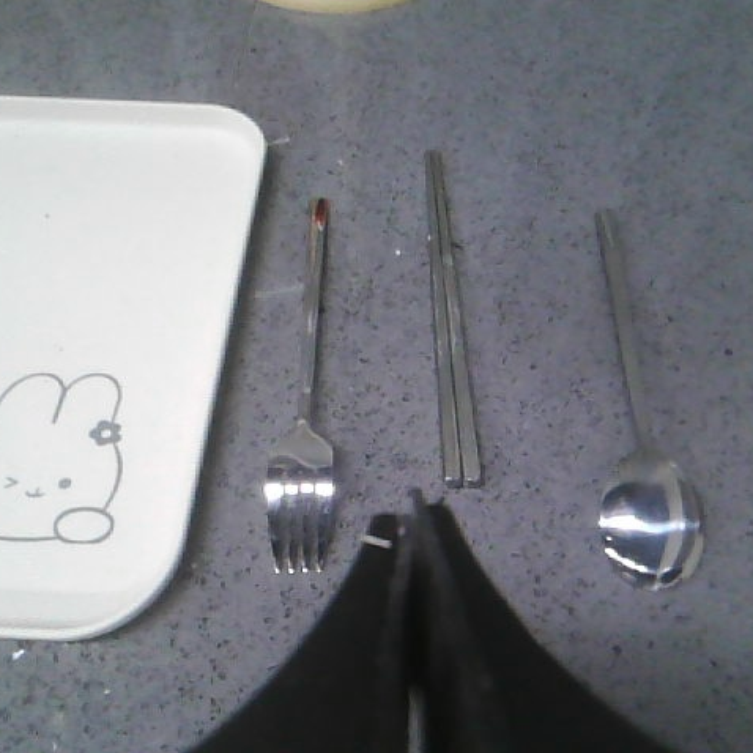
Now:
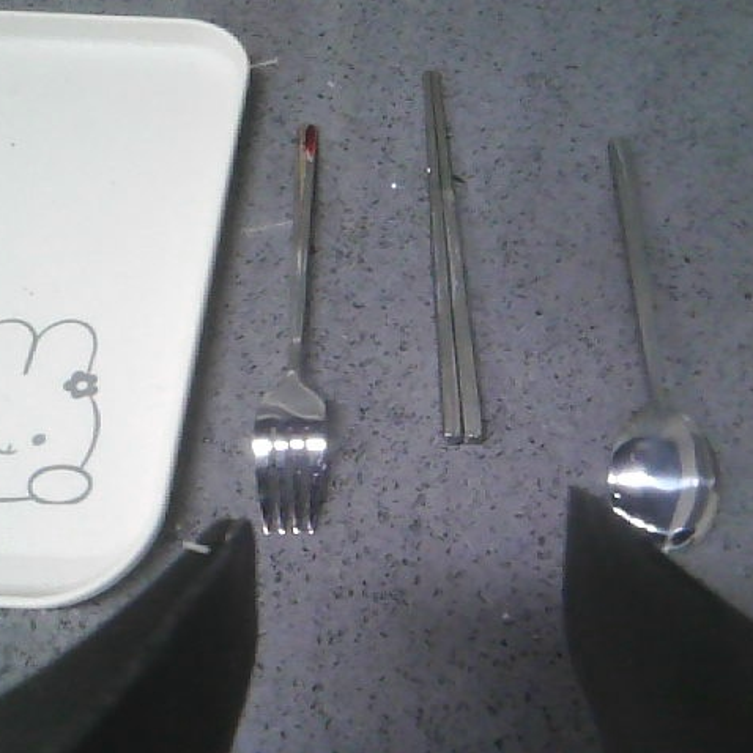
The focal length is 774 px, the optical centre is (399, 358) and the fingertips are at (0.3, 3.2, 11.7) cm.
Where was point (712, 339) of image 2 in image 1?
[696, 391]
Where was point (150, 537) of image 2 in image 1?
[168, 575]
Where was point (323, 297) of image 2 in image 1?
[331, 353]
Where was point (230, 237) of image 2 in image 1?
[247, 298]
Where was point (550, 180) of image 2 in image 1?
[542, 247]
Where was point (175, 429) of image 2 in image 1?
[193, 474]
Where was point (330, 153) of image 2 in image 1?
[339, 223]
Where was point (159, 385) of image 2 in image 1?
[179, 433]
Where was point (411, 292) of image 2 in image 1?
[414, 348]
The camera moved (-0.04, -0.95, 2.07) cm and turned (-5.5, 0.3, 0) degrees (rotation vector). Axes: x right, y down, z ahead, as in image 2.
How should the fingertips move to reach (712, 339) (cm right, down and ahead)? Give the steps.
Match in image 1: (696, 391)
Lens distortion: small
Without the rotation = (696, 391) rotated by (5.5, -0.3, 0) degrees = (692, 317)
Parallax in y = 317 − 339 = -22 px
Pixels from centre = 317 − 358 = -41 px
Depth = (focal length × move down − pixels from centre × move ahead) / parallax = (774 × (-0.95) − (-41) × 2.07) / (-22) = (-735.3 − (-84.87)) / (-22) = -650.43 / (-22) = 29.6 cm
Right of the camera = (x − centre x) × depth / focal length = (712 − 399) × 29.6 / 774 = 12.0 cm
Down from the camera = (y − centre y) × depth / focal length = (339 − 358) × 29.6 / 774 = -0.7 cm
Offset = (right, down, depth) − fingertips = (12.0, -0.7, 29.6) − (0.3, 3.2, 11.7) = (11.7, -3.9, 17.9) cm
If I closed now, would that point be between the fingertips? no
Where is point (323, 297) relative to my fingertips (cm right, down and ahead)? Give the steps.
Match in image 1: (331, 353)
Lens distortion: small
Without the rotation = (331, 353) rotated by (5.5, -0.3, 0) degrees = (327, 278)
Parallax in y = 278 − 297 = -19 px
Pixels from centre = 278 − 358 = -80 px
Depth = (focal length × move down − pixels from centre × move ahead) / parallax = (774 × (-0.95) − (-80) × 2.07) / (-19) = (-735.3 − (-165.6)) / (-19) = -569.7 / (-19) = 30.0 cm
Right of the camera = (x − centre x) × depth / focal length = (323 − 399) × 30.0 / 774 = -2.9 cm
Down from the camera = (y − centre y) × depth / focal length = (297 − 358) × 30.0 / 774 = -2.4 cm
Offset = (right, down, depth) − fingertips = (-2.9, -2.4, 30.0) − (0.3, 3.2, 11.7) = (-3.2, -5.6, 18.3) cm
If I closed now, would that point be between the fingertips? no
